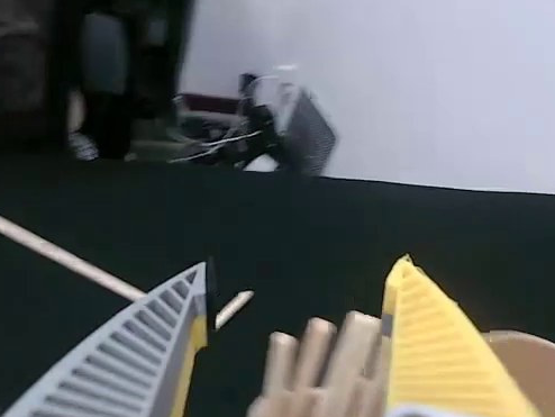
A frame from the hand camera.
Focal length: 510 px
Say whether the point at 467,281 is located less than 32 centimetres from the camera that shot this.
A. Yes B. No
B

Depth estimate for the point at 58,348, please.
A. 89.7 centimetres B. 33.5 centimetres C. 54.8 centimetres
B

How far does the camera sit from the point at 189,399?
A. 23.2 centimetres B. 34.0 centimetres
B

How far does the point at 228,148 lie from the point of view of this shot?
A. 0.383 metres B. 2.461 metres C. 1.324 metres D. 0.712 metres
C

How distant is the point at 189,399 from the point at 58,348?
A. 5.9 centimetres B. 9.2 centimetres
B

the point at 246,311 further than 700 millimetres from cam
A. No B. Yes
A

